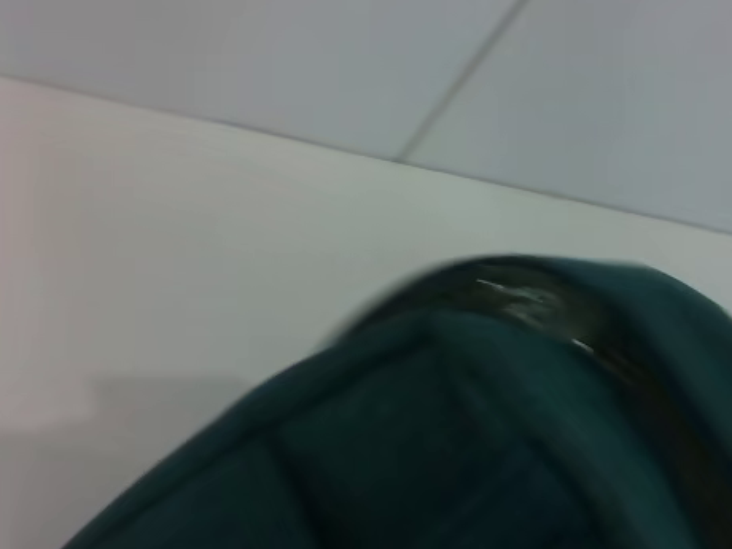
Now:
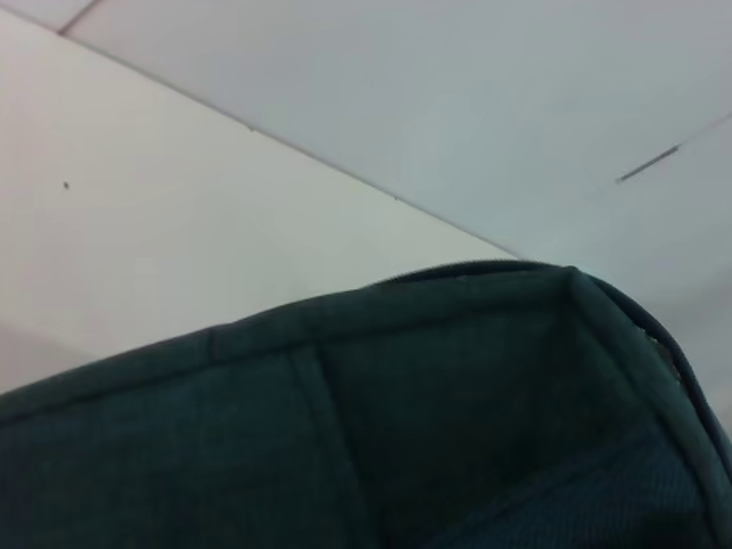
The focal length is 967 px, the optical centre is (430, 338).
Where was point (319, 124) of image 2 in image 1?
[610, 181]
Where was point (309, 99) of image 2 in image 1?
[598, 162]
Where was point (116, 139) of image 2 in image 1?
[447, 235]
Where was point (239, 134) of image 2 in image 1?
[542, 205]
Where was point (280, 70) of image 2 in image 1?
[569, 145]
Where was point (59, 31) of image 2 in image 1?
[393, 160]
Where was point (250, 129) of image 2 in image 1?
[551, 198]
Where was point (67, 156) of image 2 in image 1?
[414, 258]
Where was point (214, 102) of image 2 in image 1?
[518, 184]
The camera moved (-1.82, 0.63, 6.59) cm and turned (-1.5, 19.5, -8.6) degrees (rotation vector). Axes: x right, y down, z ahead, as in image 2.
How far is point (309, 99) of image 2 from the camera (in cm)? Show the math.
Same point in image 1: (598, 162)
Lens distortion: small
Corrected for the turn = (598, 162) rotated by (1.5, -19.5, 8.6) degrees = (294, 139)
Parallax in y = 139 - 99 = 40 px
Pixels from centre = 139 - 338 = -199 px
Depth = (focal length * move down - pixels from centre * move ahead) / parallax = (967 * 0.63 - (-199) * 6.59) / 40 = (609.21 - (-1311.41)) / 40 = 1920.62 / 40 = 48.0 cm
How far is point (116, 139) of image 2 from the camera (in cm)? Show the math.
Same point in image 1: (447, 235)
Lens distortion: small
Corrected for the turn = (447, 235) rotated by (1.5, -19.5, 8.6) degrees = (126, 181)
Parallax in y = 181 - 139 = 42 px
Pixels from centre = 181 - 338 = -157 px
Depth = (focal length * move down - pixels from centre * move ahead) / parallax = (967 * 0.63 - (-157) * 6.59) / 42 = (609.21 - (-1034.63)) / 42 = 1643.84 / 42 = 39.1 cm
